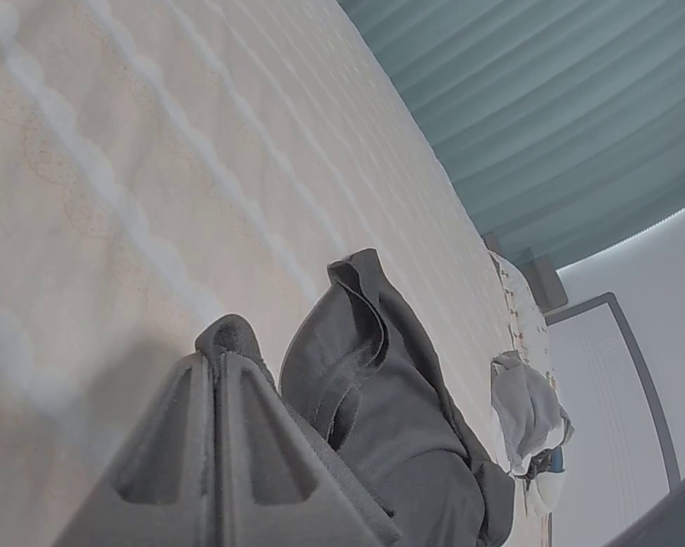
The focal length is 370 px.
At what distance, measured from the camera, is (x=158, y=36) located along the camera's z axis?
0.182 meters

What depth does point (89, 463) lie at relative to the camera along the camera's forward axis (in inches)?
4.08

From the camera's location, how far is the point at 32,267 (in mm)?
98

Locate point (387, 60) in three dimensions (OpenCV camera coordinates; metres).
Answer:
(0.239, -0.877, 1.426)

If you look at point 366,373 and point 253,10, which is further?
point 253,10

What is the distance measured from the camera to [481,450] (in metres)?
0.475

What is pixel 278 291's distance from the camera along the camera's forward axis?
22.4cm

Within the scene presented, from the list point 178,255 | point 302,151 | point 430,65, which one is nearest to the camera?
point 178,255

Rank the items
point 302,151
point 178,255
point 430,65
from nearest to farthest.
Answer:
1. point 178,255
2. point 302,151
3. point 430,65

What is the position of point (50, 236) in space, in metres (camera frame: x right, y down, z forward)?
(-0.105, -0.008, 0.105)

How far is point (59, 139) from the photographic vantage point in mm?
113

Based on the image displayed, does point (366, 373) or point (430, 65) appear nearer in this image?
point (366, 373)

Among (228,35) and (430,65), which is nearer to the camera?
(228,35)

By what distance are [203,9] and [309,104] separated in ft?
0.521

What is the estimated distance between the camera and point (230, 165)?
8.51 inches

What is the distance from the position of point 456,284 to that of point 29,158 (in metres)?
0.717

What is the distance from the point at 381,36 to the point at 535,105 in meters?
0.727

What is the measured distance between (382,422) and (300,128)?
0.260 metres

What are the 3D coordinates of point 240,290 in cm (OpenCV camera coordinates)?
(-5.3, 1.0, 19.5)

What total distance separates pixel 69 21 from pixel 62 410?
188mm

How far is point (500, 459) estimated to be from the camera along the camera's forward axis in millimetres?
653

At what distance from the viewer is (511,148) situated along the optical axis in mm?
1608
